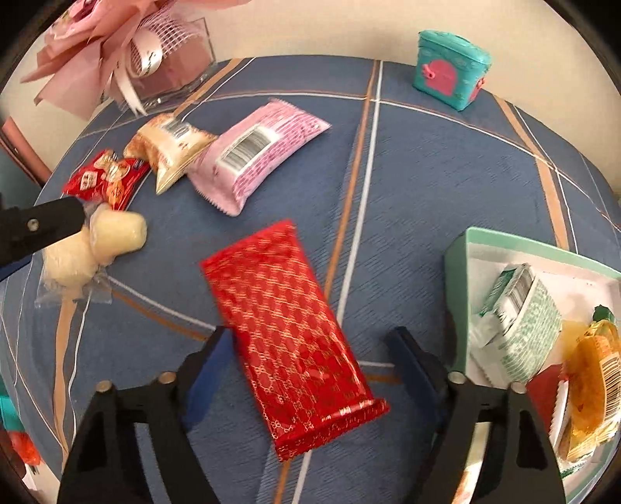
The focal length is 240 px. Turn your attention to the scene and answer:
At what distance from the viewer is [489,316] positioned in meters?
0.090

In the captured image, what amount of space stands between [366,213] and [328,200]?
26mm

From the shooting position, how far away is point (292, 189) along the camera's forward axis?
0.153 m

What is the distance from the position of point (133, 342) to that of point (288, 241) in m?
0.125

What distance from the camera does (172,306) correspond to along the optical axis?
13.0 centimetres

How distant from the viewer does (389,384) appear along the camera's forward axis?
0.107 metres

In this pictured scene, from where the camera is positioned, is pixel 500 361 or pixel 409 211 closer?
pixel 500 361

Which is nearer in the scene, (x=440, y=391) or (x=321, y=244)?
(x=440, y=391)

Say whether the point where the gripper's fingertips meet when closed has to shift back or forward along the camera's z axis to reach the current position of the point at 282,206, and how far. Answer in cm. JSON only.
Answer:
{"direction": "forward", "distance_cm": 2.0}

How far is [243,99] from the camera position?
0.667 feet

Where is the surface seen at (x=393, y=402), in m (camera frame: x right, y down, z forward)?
(0.044, 0.070, 0.103)

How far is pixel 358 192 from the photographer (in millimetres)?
148

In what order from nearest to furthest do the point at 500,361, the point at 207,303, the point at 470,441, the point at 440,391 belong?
the point at 470,441 < the point at 440,391 < the point at 500,361 < the point at 207,303

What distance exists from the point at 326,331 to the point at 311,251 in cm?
4.9

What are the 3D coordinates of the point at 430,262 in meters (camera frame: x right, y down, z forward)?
(0.072, -0.002, 0.129)

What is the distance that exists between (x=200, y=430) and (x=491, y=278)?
0.647 ft

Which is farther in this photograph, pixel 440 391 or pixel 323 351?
pixel 323 351

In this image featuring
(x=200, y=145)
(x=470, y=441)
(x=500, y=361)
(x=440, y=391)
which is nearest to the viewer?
(x=470, y=441)

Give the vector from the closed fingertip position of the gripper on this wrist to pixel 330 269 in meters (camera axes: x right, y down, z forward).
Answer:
(0.010, -0.035, 0.003)

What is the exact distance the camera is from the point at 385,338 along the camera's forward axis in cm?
11.6

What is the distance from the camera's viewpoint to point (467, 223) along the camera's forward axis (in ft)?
0.445

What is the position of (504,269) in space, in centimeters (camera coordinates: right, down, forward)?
(12.7, 0.2, 11.7)

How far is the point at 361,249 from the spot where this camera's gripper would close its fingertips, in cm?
5.5

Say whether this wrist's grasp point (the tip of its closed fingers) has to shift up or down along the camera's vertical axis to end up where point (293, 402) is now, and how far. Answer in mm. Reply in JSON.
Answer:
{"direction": "down", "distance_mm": 24}

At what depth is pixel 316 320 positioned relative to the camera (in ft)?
0.361

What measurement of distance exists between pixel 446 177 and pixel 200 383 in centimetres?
19.5
